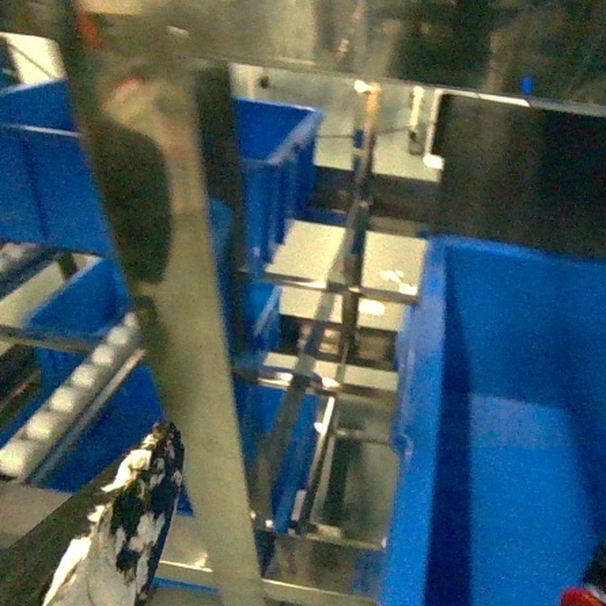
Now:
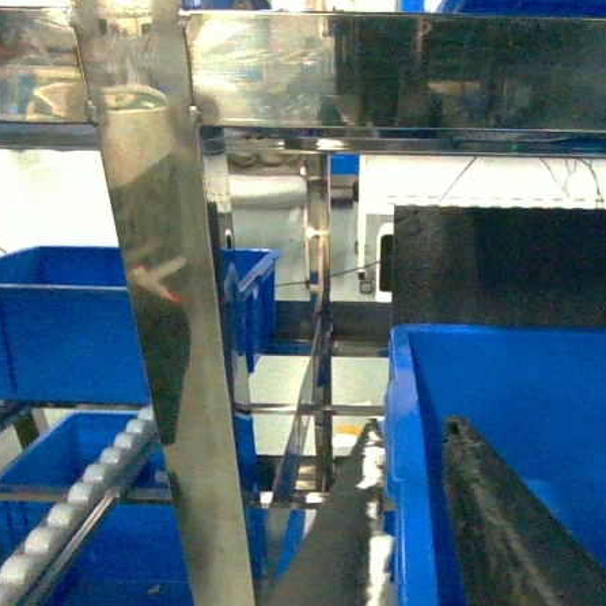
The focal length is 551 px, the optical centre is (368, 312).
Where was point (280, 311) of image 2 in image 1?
[319, 178]
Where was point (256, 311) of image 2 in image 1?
[291, 182]
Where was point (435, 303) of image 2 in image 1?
[483, 213]
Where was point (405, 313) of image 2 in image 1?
[448, 220]
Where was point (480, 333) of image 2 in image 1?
[527, 257]
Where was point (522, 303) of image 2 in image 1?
[581, 229]
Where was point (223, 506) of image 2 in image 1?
[217, 446]
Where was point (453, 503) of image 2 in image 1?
on the gripper
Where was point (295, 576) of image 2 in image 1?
on the gripper
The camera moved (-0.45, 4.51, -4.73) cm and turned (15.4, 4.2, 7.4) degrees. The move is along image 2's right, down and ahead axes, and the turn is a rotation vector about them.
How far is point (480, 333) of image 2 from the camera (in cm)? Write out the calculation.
Same point in image 1: (527, 257)
Lens distortion: small
Corrected for the turn = (527, 257) rotated by (-15.4, -4.2, -7.4) degrees = (486, 388)
Shift in y = 388 - 333 = 55 px
Pixels from centre = 388 - 312 = 76 px
Depth = (focal length * move down - pixels from centre * move ahead) / shift = (551 * 4.51 - 76 * (-4.73)) / 55 = (2485.01 - (-359.48)) / 55 = 2844.49 / 55 = 51.7 cm
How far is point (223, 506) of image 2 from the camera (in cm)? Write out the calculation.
Same point in image 1: (217, 446)
Lens distortion: small
Corrected for the turn = (217, 446) rotated by (-15.4, -4.2, -7.4) degrees = (183, 649)
Shift in y = 649 - 506 = 143 px
Pixels from centre = 649 - 312 = 337 px
Depth = (focal length * move down - pixels from centre * move ahead) / shift = (551 * 4.51 - 337 * (-4.73)) / 143 = (2485.01 - (-1594.01)) / 143 = 4079.02 / 143 = 28.5 cm
